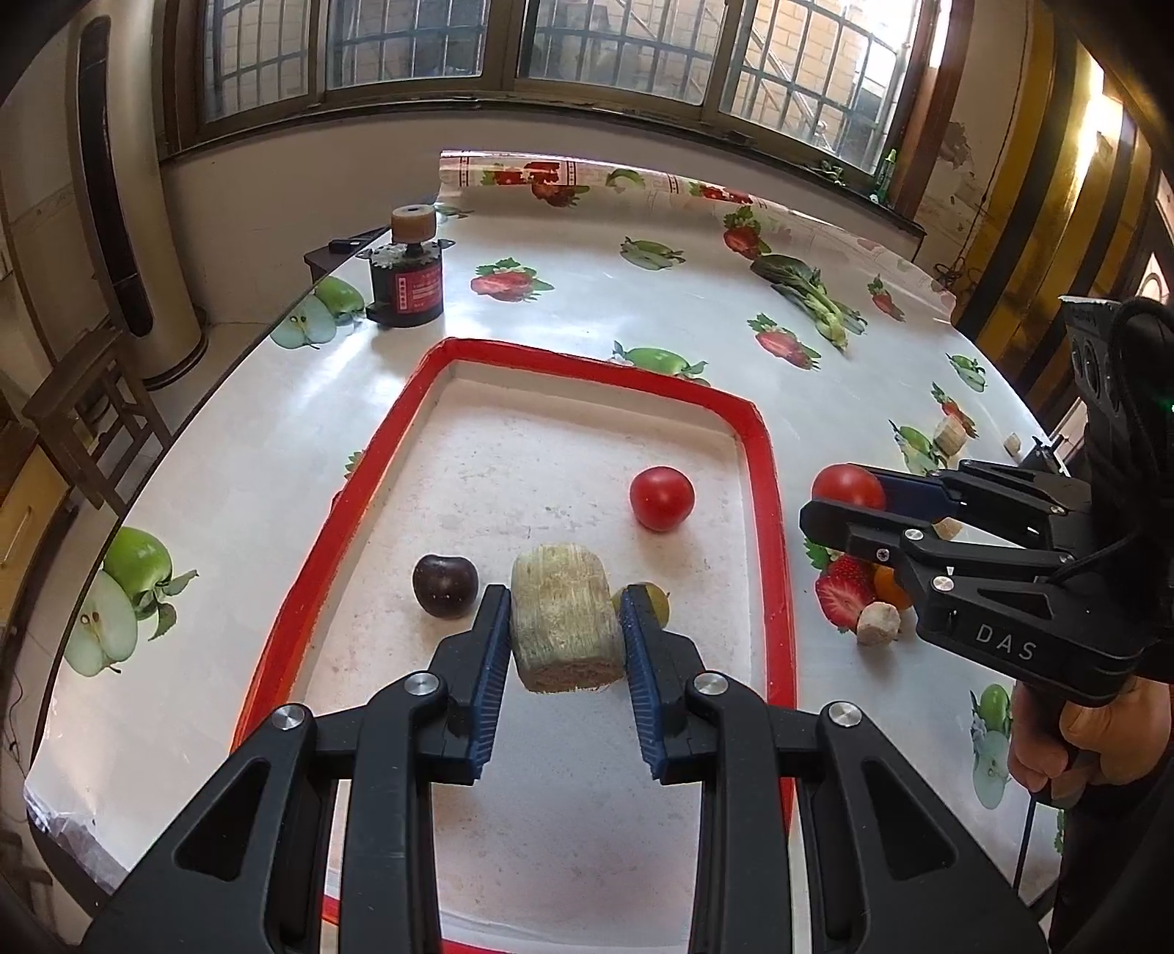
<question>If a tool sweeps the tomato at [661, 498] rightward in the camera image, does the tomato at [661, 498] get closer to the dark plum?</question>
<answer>no</answer>
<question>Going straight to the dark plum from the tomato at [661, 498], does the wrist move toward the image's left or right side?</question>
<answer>left</answer>
